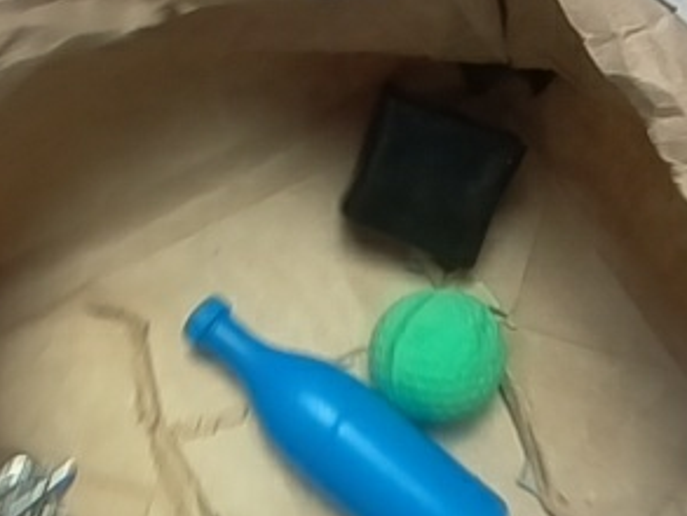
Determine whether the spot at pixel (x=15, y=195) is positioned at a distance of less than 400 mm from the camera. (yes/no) Yes.
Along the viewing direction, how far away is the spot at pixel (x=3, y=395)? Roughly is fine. ~244 mm.
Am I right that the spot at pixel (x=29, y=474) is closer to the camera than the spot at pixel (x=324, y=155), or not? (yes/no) Yes.
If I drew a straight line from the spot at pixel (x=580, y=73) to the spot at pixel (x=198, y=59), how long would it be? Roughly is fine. ~113 mm.
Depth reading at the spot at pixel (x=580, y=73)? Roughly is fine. ~232 mm.
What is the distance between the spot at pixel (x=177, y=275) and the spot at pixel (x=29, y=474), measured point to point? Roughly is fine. ~83 mm.
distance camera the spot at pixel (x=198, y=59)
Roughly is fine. ~248 mm.
